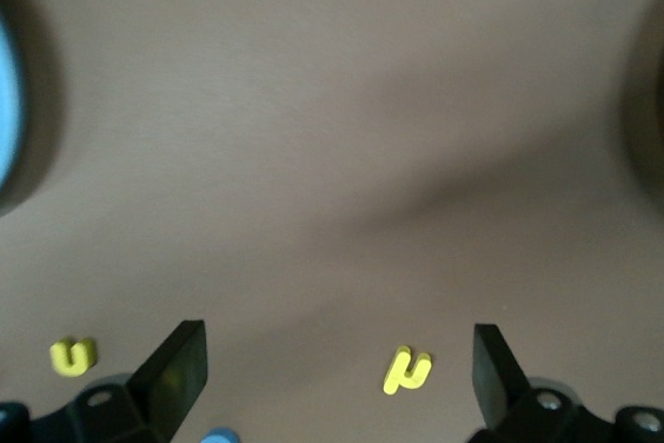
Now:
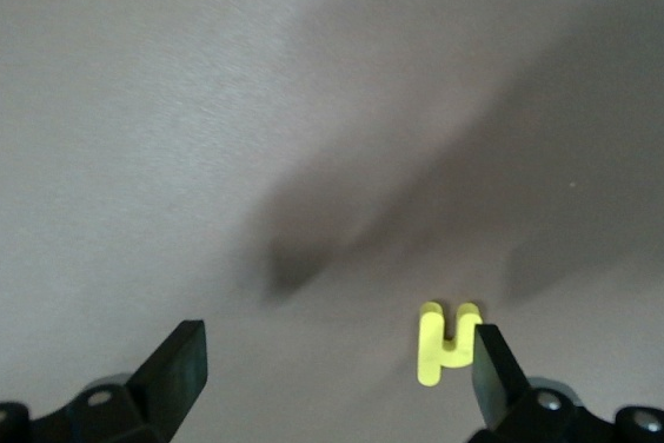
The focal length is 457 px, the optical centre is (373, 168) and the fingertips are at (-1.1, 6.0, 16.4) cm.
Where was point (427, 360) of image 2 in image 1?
[392, 378]
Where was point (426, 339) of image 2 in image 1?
[396, 366]
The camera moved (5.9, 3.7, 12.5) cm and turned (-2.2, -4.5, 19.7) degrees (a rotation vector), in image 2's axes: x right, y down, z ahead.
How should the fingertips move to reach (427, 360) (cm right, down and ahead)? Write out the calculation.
Same point in image 1: (392, 378)
Lens distortion: small
With the camera's turn undone = (392, 378) rotated by (2.2, 4.5, -19.7) degrees = (494, 335)
Disparity in x = 494 - 427 = 67 px
Pixels from centre = 494 - 373 = 121 px
Depth = (focal length * move right - pixels from centre * move ahead) / disparity = (457 * 5.9 - 121 * 12.5) / 67 = (2696.3 - 1512.5) / 67 = 1183.8 / 67 = 17.7 cm
Right of the camera = (x - centre x) * depth / focal length = (427 - 373) * 17.7 / 457 = 2.1 cm
Down from the camera = (y - centre y) * depth / focal length = (360 - 168) * 17.7 / 457 = 7.4 cm
Offset = (right, down, depth) - fingertips = (2.1, 7.4, 17.7) - (-1.1, 6.0, 16.4) = (3.2, 1.4, 1.3) cm
Between the fingers? maybe
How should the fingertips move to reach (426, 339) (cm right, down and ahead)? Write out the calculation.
Same point in image 1: (396, 366)
Lens distortion: small
With the camera's turn undone = (396, 366) rotated by (2.2, 4.5, -19.7) degrees = (493, 323)
Disparity in x = 493 - 426 = 67 px
Pixels from centre = 493 - 373 = 120 px
Depth = (focal length * move right - pixels from centre * move ahead) / disparity = (457 * 5.9 - 120 * 12.5) / 67 = (2696.3 - 1500) / 67 = 1196.3 / 67 = 17.9 cm
Right of the camera = (x - centre x) * depth / focal length = (426 - 373) * 17.9 / 457 = 2.1 cm
Down from the camera = (y - centre y) * depth / focal length = (339 - 168) * 17.9 / 457 = 6.7 cm
Offset = (right, down, depth) - fingertips = (2.1, 6.7, 17.9) - (-1.1, 6.0, 16.4) = (3.2, 0.7, 1.5) cm
Between the fingers? maybe
